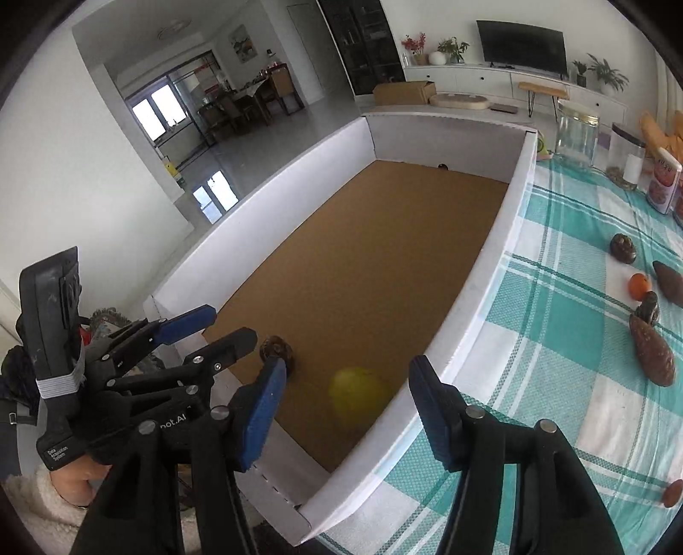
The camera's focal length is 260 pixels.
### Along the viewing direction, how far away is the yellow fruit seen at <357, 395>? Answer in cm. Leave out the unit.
22.2

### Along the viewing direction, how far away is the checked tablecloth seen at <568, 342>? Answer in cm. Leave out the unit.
18.4

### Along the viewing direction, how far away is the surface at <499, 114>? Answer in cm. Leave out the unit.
160.6

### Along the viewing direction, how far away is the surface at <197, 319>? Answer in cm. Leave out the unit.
19.1

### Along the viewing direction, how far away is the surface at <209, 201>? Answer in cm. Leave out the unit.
218.8

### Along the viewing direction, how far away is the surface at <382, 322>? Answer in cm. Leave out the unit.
25.8

